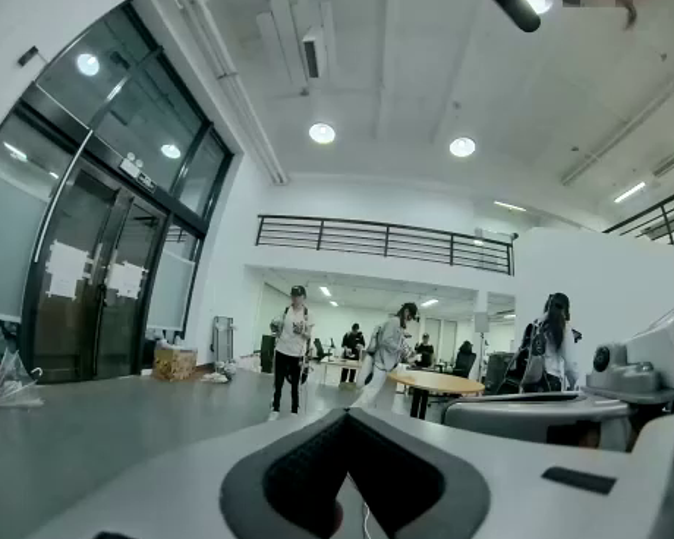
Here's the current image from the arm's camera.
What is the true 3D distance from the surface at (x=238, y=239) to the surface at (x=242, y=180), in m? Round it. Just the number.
1.27
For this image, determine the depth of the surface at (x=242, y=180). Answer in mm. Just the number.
4498
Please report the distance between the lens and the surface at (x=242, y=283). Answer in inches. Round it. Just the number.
194
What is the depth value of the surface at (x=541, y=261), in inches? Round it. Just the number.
138
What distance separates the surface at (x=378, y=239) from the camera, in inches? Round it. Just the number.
195
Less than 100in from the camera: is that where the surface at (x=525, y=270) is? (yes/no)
no
